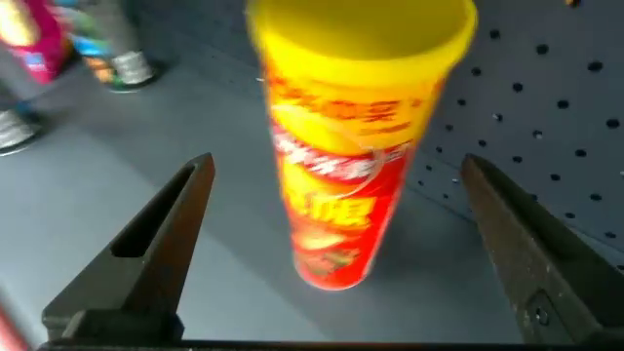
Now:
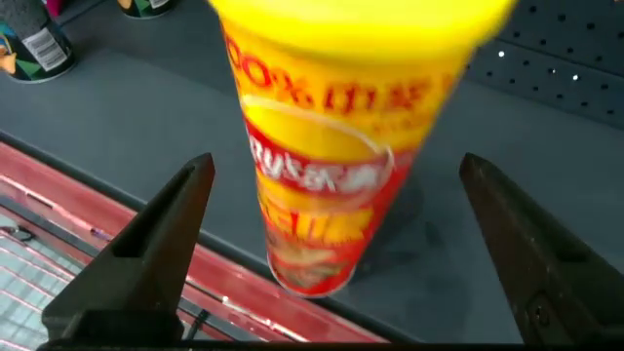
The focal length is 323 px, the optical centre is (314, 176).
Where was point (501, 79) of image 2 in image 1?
hidden
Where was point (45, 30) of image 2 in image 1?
[7, 112]
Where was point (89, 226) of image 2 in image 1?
out of view
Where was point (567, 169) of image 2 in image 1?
out of view
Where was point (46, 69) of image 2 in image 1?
[8, 145]
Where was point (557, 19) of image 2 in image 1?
[555, 167]
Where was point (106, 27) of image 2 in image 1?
[89, 97]
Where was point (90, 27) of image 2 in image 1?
[75, 96]
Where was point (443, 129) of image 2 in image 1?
[394, 273]
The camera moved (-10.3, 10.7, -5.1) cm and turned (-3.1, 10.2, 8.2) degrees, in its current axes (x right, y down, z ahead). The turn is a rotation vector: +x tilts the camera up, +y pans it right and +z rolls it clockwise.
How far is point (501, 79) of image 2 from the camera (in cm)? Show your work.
Match in image 1: hidden, so can't triangulate
Depth by eye: about 35.8 cm
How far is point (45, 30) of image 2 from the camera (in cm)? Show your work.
Match in image 1: (7, 112)
Lens distortion: small
Corrected for the turn = (7, 112) rotated by (3.1, -10.2, -8.2) degrees = (-140, 137)
Parallax in x = -140 - 45 = -185 px
Pixels from centre = -140 - 314 = -454 px
Depth = (focal length * move right - pixels from centre * move ahead) / parallax = (323 * (-10.3) - (-454) * (-5.1)) / (-185) = (-3326.9 - 2315.4) / (-185) = -5642.3 / (-185) = 30.5 cm
